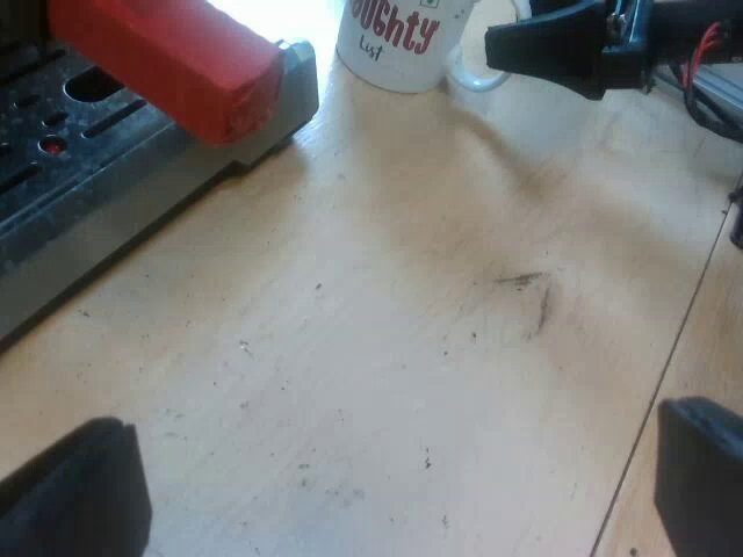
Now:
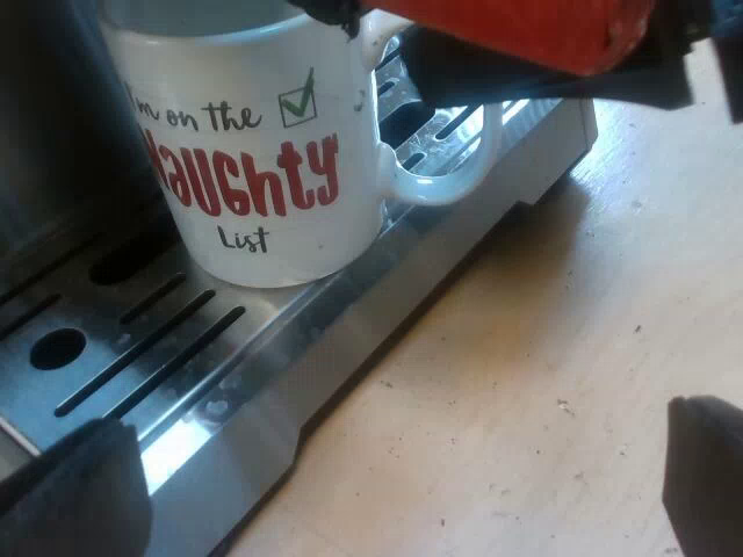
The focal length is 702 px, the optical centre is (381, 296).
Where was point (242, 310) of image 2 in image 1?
out of view
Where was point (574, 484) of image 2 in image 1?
[239, 412]
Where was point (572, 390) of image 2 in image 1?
[255, 333]
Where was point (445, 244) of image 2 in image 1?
[158, 191]
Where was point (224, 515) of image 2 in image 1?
out of view
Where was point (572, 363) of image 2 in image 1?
[259, 311]
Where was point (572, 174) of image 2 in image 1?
[294, 137]
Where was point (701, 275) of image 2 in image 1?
[378, 247]
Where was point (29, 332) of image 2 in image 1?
out of view
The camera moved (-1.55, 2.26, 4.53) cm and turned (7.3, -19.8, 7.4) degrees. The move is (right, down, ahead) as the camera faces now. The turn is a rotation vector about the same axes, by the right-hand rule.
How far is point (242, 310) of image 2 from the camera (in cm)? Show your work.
Match in image 1: out of view, so can't triangulate
Estimated depth ~ 25.1 cm
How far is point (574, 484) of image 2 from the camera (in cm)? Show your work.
Match in image 1: (239, 412)
Lens distortion: small
With the camera's turn undone = (239, 412) rotated by (-7.3, 19.8, -7.4) degrees = (506, 508)
Parallax in x = 506 - 574 = -68 px
Pixels from centre = 506 - 381 = 125 px
Depth = (focal length * move right - pixels from centre * move ahead) / parallax = (702 * (-1.55) - 125 * 4.53) / (-68) = (-1088.1 - 566.25) / (-68) = -1654.35 / (-68) = 24.3 cm
